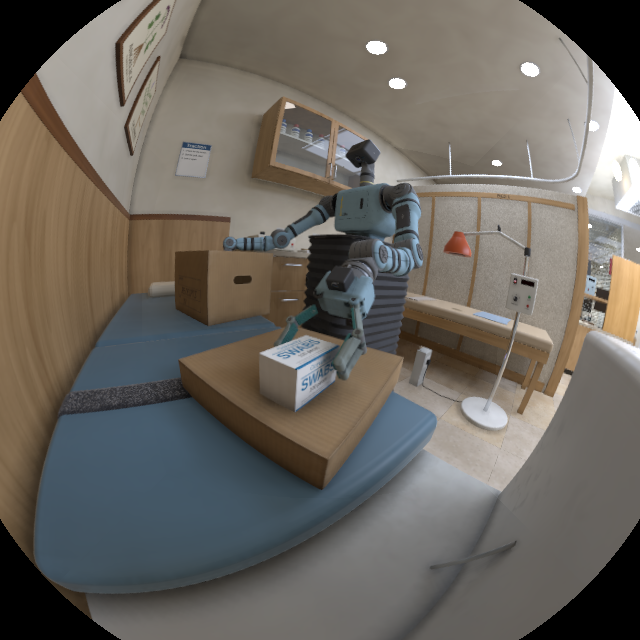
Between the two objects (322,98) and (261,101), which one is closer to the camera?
(261,101)

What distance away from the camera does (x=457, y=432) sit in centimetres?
103.0

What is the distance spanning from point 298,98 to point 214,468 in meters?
2.47

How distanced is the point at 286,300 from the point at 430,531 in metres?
1.25

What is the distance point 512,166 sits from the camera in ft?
5.40

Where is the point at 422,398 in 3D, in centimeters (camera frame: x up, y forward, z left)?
(-54.2, 139.4, -70.7)

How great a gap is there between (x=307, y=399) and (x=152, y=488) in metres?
0.22

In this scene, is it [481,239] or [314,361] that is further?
[481,239]

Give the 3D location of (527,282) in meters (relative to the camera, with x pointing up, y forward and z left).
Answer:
(0.208, 0.877, -1.153)

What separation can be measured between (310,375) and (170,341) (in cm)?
47.8

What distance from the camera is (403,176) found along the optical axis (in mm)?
2490

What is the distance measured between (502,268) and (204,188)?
2.61 metres

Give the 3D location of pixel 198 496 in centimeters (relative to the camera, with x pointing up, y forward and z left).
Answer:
(-18.6, 16.3, 12.8)

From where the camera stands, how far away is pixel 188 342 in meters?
0.54

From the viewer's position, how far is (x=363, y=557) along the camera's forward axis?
0.541 feet

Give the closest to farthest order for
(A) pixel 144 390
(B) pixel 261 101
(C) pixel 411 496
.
1. (C) pixel 411 496
2. (A) pixel 144 390
3. (B) pixel 261 101

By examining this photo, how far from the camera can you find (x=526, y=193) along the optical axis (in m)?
1.27

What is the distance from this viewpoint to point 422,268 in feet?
7.75

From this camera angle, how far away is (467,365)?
196.9 centimetres

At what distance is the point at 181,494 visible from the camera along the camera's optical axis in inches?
6.23

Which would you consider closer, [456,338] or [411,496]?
[411,496]

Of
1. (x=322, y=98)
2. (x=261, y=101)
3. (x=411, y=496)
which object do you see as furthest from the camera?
(x=322, y=98)

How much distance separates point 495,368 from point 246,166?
112.25 inches
